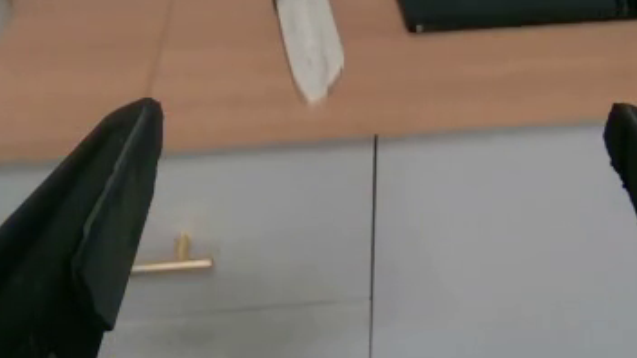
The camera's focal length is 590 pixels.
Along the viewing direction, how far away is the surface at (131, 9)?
49.3 cm
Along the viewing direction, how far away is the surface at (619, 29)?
44.0 cm
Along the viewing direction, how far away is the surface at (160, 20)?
48.2 cm
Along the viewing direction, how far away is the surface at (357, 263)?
54.5 cm
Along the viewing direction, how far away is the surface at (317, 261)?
53.5 cm
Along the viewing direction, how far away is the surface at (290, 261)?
53.0 cm
